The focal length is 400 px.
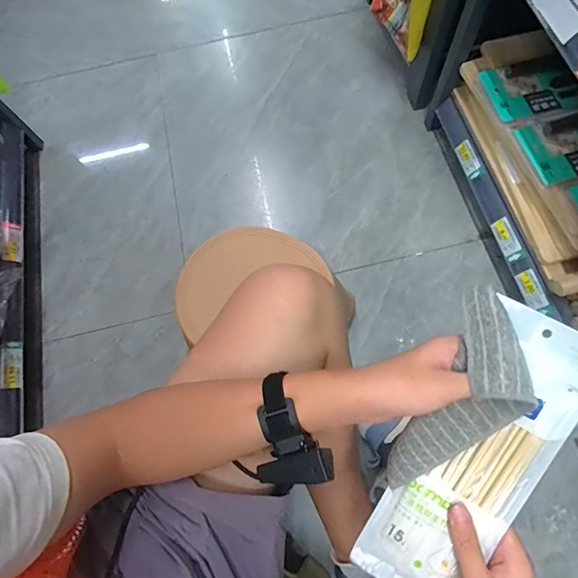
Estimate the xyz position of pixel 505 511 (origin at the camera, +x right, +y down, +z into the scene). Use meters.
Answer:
(0.192, 0.197, 0.353)

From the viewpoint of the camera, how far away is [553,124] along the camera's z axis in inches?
27.30

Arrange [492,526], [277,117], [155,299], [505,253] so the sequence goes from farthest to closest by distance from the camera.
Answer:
[277,117], [155,299], [505,253], [492,526]

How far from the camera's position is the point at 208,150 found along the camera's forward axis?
3.129ft

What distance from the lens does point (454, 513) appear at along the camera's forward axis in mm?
358

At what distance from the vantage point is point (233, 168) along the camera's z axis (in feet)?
3.105

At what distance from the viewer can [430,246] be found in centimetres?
87.4

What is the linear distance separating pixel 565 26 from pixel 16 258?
1.009 meters

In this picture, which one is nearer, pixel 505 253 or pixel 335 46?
pixel 505 253

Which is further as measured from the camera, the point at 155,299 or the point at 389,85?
the point at 389,85

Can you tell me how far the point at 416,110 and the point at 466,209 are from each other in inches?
11.55

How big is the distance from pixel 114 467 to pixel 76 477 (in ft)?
0.099

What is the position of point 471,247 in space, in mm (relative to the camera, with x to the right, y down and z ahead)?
(407, -94, 868)

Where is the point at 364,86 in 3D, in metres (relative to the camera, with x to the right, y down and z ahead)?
(0.200, -0.536, 1.026)

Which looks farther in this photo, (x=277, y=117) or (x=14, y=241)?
(x=277, y=117)

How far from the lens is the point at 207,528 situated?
1.364 ft

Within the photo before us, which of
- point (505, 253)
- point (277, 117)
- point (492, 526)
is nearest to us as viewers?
point (492, 526)

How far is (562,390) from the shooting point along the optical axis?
0.339 metres

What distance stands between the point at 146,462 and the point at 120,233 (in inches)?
25.87

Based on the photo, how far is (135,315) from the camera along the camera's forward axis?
858 millimetres

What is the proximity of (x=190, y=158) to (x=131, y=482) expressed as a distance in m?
0.753

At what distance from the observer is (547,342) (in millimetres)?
343

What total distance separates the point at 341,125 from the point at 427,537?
886mm
